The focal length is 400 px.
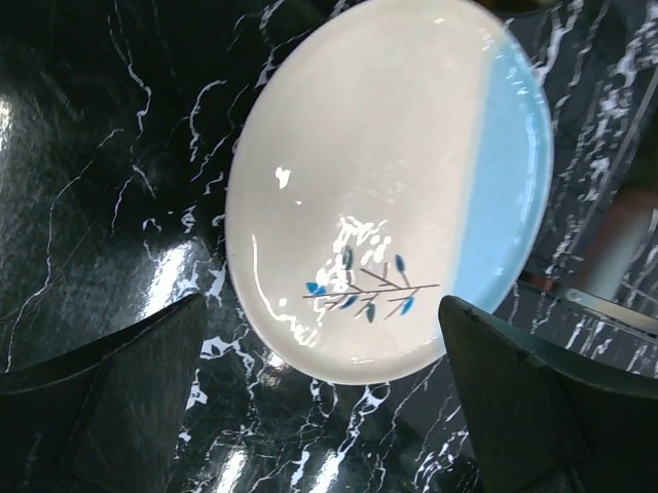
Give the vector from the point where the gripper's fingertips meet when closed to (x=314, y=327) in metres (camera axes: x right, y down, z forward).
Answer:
(-0.007, 0.021, 0.064)

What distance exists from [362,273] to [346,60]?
106 millimetres

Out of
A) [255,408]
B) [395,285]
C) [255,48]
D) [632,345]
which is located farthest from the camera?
[632,345]

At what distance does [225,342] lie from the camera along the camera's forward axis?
0.746 ft

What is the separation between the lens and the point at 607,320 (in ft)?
0.90

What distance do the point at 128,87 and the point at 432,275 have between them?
0.19 meters

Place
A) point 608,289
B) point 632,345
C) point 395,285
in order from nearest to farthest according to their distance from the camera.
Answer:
point 395,285
point 608,289
point 632,345

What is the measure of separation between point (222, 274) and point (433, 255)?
0.12 meters

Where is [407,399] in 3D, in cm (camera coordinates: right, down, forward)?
(6.3, 12.1, 32.4)

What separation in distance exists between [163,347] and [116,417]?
25mm

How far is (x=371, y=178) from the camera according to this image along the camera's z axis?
20.2cm

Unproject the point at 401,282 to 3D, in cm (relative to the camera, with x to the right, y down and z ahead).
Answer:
(4.1, 1.9, 23.3)

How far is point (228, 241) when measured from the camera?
0.17m

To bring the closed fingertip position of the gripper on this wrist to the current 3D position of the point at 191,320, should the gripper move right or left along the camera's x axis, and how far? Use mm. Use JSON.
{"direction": "left", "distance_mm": 43}

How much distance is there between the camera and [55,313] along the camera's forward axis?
18.0cm

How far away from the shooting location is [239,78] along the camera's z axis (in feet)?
0.62

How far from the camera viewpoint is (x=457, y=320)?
128 millimetres

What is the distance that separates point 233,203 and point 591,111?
12.62 inches

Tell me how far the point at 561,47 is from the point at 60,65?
316mm

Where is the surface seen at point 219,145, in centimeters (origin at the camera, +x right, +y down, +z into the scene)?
(-5.4, -5.1, 19.3)

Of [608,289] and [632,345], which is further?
[632,345]

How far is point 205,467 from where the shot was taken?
0.809 feet

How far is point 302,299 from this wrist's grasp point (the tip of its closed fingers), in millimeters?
56

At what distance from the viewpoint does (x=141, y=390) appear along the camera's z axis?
0.10 meters

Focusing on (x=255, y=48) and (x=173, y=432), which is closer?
(x=173, y=432)

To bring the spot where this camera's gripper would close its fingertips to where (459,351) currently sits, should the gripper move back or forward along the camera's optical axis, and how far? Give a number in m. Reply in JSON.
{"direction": "back", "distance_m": 0.023}

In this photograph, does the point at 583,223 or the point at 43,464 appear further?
the point at 583,223
